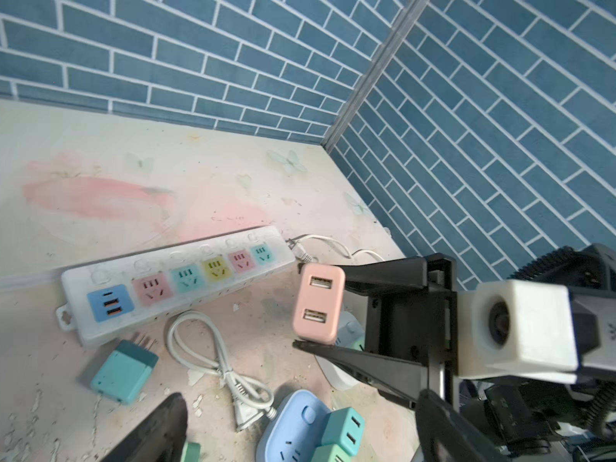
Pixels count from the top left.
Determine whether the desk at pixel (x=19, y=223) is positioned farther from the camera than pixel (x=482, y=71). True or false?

false

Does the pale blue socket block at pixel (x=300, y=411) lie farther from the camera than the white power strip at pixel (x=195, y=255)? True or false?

false

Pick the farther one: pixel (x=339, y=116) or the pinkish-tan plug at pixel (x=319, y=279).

pixel (x=339, y=116)

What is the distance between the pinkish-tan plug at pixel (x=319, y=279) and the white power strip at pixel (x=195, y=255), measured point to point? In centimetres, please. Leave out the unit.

26.0

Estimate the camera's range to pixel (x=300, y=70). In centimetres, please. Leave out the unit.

67.2

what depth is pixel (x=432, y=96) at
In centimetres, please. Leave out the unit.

72.6

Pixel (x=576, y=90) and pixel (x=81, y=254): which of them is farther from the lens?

pixel (x=576, y=90)

